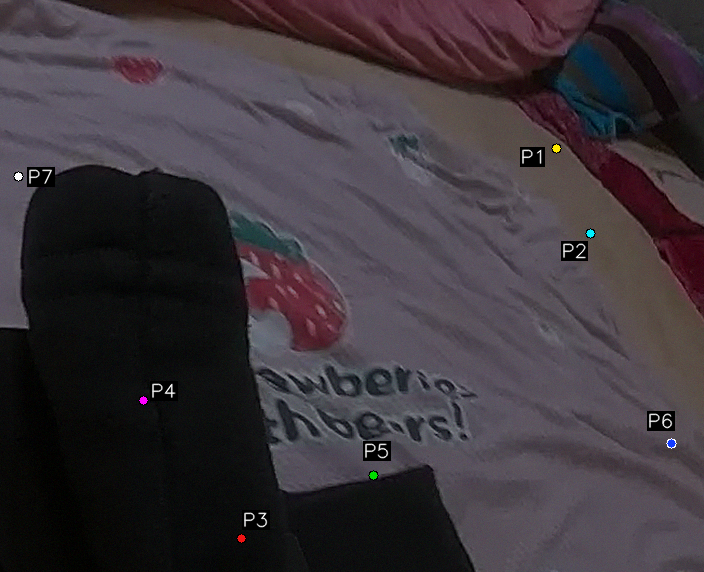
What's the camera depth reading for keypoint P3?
3.1 inches

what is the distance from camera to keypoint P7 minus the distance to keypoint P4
10.4 inches

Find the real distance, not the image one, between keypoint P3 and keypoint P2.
34.4 inches

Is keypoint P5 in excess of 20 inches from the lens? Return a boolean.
false

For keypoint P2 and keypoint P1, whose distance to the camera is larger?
keypoint P1

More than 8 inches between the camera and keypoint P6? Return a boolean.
true

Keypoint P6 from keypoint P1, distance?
29.3 inches

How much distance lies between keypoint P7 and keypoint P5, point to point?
10.2 inches

